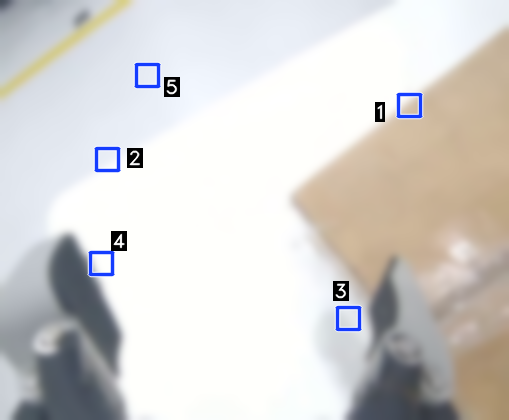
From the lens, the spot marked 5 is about 1620 mm away.
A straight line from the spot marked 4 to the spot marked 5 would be 1426 mm long.
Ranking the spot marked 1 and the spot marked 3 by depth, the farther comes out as the spot marked 3.
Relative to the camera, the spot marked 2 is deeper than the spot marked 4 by 1003 mm.
